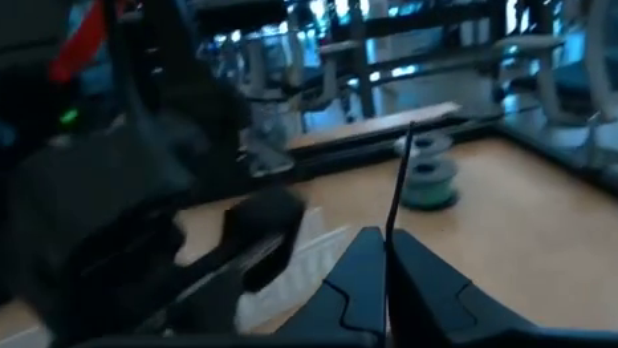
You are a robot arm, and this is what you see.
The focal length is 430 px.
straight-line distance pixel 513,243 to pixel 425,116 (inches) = 14
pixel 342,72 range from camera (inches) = 103
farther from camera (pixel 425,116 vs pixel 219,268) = pixel 425,116
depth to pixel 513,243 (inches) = 14
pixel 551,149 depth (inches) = 19
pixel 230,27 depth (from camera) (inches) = 35
